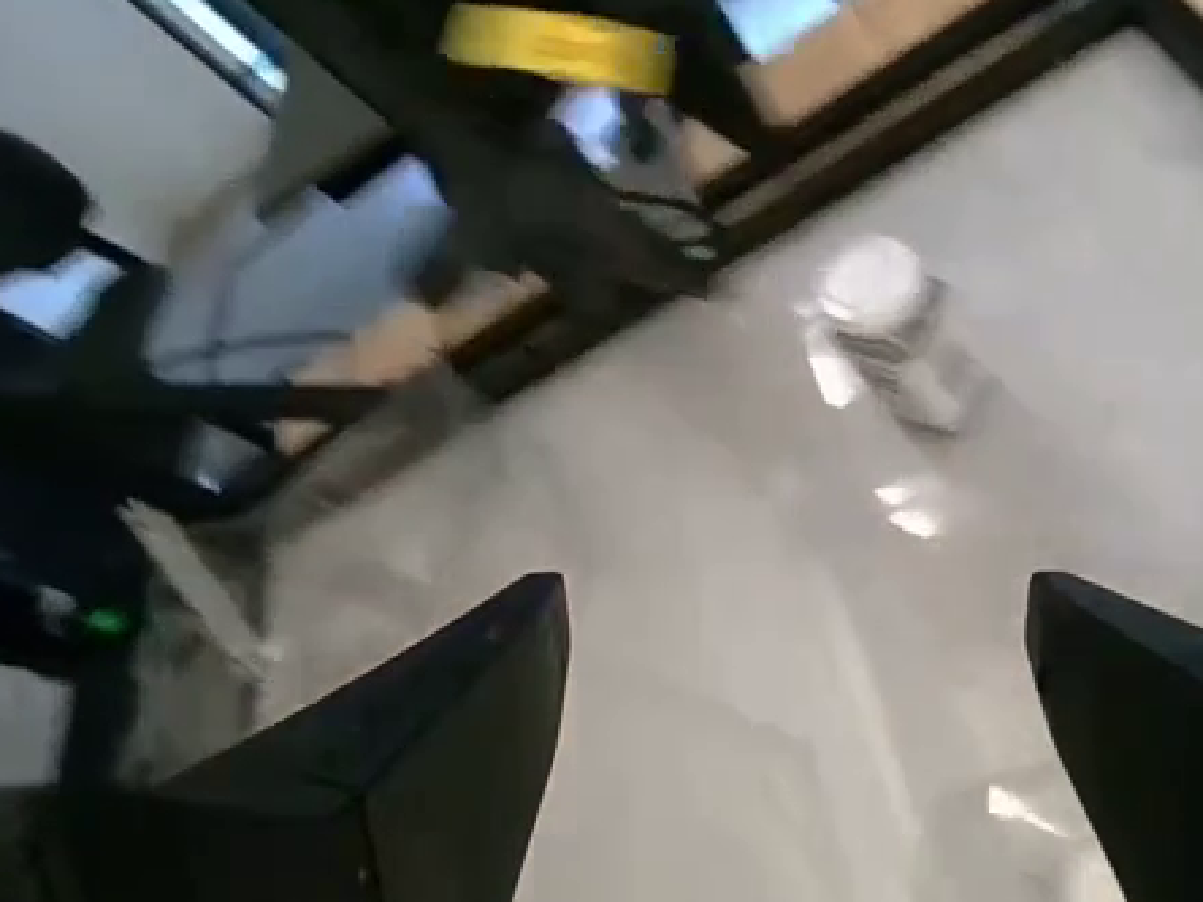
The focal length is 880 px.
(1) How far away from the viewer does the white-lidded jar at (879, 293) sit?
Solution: 0.377 m
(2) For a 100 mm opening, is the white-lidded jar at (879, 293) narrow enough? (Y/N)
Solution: Y
